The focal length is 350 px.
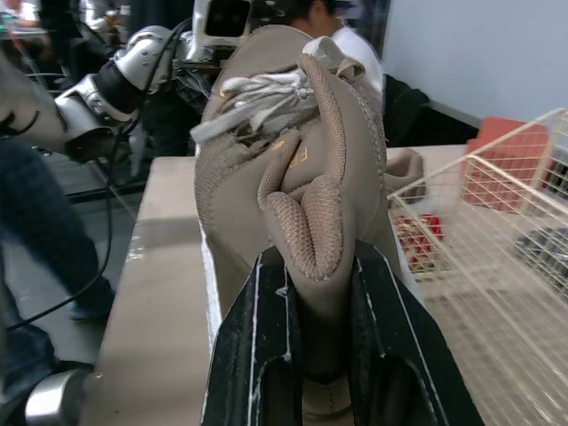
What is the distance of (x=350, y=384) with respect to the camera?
0.07 metres

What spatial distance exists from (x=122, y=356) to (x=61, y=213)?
77.1cm

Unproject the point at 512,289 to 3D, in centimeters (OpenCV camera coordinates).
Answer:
(26.8, 8.6, 40.0)

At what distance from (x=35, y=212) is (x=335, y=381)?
103.2 centimetres

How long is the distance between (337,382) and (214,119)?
11.6 cm

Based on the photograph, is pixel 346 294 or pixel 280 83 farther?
pixel 280 83

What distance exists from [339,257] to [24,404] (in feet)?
1.14

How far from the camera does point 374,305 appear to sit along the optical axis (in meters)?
0.06

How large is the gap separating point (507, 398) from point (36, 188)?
1.02 meters

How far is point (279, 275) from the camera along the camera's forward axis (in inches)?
2.68

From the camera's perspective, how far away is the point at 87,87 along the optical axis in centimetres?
37.1

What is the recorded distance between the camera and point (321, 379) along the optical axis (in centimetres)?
8.0

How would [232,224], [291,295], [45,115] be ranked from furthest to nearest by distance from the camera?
[45,115], [232,224], [291,295]

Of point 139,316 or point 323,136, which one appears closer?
point 323,136

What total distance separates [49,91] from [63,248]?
2.394 ft

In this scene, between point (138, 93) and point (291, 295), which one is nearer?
point (291, 295)

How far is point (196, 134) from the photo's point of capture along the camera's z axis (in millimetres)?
152

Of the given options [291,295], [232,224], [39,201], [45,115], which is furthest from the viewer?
[39,201]

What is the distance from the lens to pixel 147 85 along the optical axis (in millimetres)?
377

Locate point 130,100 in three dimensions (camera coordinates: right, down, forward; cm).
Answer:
(-16.8, -12.8, 38.2)

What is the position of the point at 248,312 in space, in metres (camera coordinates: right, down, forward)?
(-0.006, 0.017, 0.063)

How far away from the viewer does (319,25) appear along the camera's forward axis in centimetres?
82.5

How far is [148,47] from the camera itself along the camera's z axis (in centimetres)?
35.8
